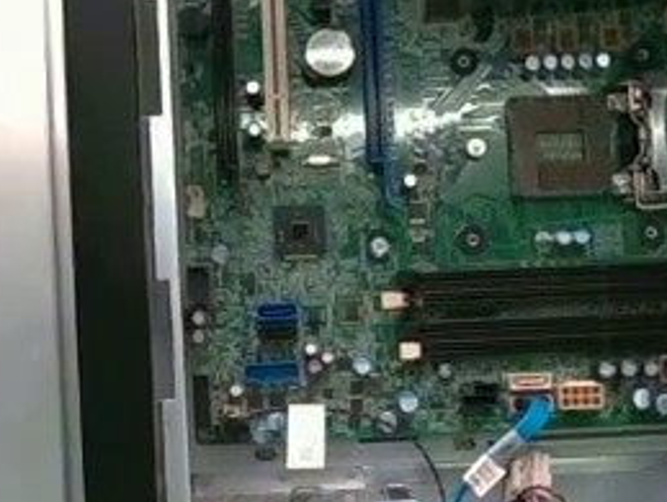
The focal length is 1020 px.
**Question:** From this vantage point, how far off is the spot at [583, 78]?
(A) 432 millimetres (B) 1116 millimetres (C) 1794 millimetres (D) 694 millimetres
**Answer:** A

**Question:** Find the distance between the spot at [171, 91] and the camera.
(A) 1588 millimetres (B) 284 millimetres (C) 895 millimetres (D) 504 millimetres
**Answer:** B

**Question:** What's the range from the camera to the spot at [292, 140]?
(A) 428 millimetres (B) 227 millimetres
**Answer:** A

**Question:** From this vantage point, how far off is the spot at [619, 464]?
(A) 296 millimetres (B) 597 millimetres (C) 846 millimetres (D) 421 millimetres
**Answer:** D

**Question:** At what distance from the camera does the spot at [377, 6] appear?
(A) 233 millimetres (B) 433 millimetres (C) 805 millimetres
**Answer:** B

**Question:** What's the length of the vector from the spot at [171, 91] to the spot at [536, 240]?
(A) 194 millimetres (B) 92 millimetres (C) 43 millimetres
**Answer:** A

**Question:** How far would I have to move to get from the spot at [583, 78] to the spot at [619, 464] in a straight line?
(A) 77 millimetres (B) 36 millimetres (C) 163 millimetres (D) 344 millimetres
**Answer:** C

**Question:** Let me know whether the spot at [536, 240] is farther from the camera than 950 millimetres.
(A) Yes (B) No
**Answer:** B

